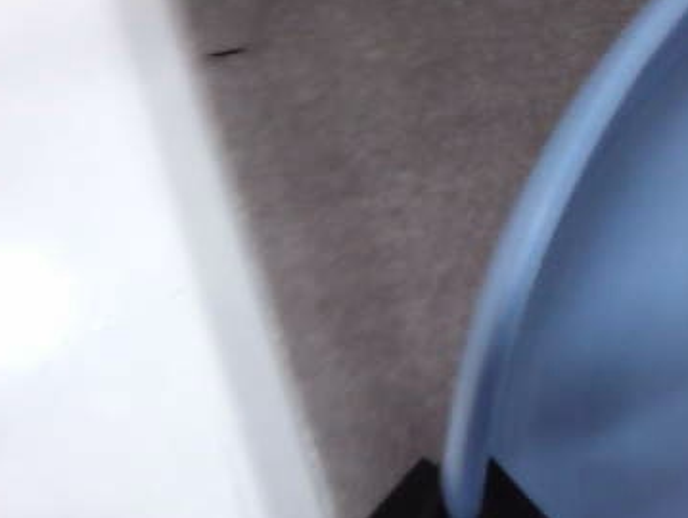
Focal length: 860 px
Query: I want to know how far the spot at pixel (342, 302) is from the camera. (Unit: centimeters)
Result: 21 centimeters
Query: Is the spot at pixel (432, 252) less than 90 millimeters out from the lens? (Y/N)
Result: N
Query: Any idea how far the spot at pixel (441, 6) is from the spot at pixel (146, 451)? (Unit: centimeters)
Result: 13 centimeters
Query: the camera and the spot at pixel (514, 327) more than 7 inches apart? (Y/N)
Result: N
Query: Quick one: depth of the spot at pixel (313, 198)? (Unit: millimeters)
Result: 214 millimeters
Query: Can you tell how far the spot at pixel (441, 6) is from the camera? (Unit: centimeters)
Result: 22 centimeters
